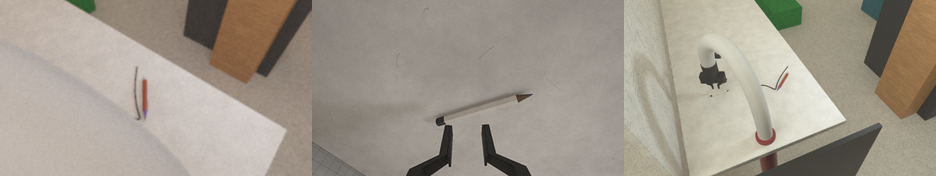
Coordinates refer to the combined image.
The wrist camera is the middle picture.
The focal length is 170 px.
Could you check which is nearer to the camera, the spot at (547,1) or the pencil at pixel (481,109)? the spot at (547,1)
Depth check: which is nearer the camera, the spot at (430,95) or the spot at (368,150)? the spot at (430,95)
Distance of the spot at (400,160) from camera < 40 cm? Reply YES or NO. YES
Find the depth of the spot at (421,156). around 23.3 cm
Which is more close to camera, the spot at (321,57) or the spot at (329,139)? the spot at (321,57)
